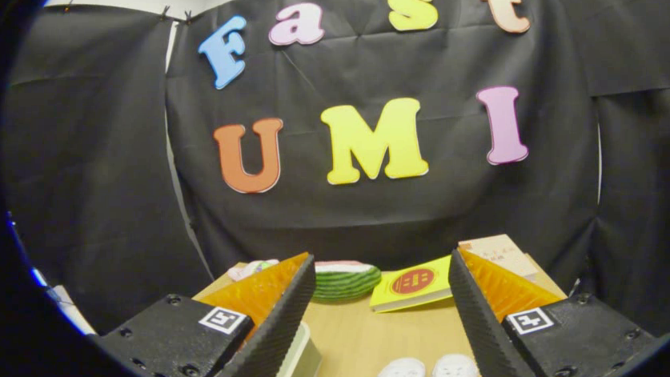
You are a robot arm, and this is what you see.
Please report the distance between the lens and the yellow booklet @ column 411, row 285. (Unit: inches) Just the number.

26

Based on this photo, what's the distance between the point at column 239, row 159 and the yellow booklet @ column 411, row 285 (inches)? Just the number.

31

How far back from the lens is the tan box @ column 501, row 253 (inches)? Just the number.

25

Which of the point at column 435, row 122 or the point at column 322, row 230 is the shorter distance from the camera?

point at column 435, row 122

